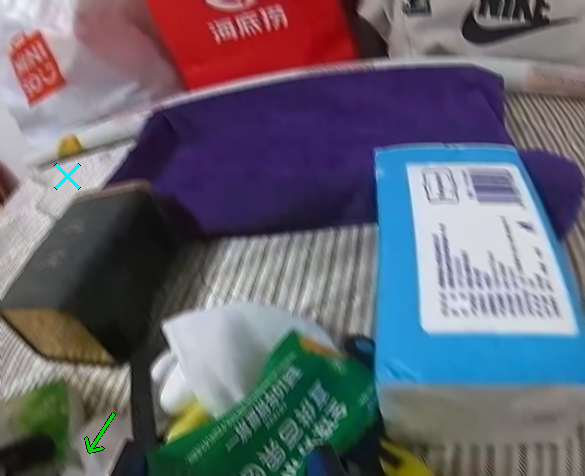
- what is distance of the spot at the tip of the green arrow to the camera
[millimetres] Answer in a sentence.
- It's roughly 167 mm from the lens.
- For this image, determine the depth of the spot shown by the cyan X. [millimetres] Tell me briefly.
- 519 mm.
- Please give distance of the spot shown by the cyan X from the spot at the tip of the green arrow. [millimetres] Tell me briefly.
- roughly 448 mm
